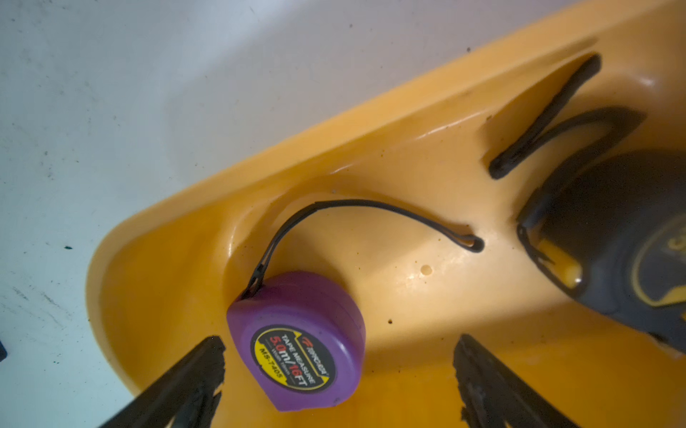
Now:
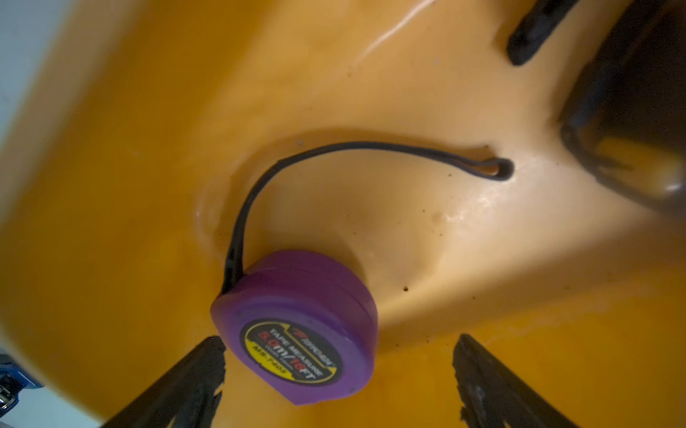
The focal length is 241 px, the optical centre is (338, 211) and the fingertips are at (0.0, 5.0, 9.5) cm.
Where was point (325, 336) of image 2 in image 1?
[328, 347]
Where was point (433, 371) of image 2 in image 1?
[399, 399]
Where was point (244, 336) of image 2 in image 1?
[256, 338]
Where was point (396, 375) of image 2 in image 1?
[368, 398]
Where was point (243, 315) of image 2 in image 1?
[261, 319]
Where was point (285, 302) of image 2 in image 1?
[300, 313]
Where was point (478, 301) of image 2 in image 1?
[445, 342]
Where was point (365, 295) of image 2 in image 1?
[360, 320]
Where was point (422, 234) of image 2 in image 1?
[412, 279]
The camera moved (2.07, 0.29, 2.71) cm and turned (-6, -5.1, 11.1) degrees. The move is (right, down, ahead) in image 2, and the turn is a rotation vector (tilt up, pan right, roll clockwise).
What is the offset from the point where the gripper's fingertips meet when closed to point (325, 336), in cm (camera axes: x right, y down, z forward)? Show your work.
In image 1: (328, 347)
Lens distortion: small
Corrected for the turn = (328, 347) rotated by (6, 5.1, -11.1) degrees = (372, 314)
Parallax in x = 372 - 325 = 47 px
Pixels from centre = 372 - 338 = 34 px
Depth = (focal length · move right - pixels from centre · move ahead) / parallax = (241 · 2.07 - 34 · 2.71) / 47 = (498.87 - 92.14) / 47 = 406.73 / 47 = 8.7 cm
Right of the camera ≈ -0.5 cm
Down from the camera ≈ 4.2 cm
Offset = (right, down, depth) - fingertips = (-0.5, 4.2, 8.7) - (0.0, 5.0, 9.5) = (-0.5, -0.8, -0.8) cm
Between the fingers? maybe
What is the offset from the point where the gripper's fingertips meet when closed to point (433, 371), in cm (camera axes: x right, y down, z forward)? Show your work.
In image 1: (399, 399)
Lens distortion: small, but non-square pixels can throw off triangulation
Depth by eye ≈ 13.1 cm
Right of the camera ≈ 5.1 cm
Down from the camera ≈ 8.2 cm
Offset = (right, down, depth) - fingertips = (5.1, 8.2, 13.1) - (0.0, 5.0, 9.5) = (5.1, 3.2, 3.6) cm
Between the fingers? no
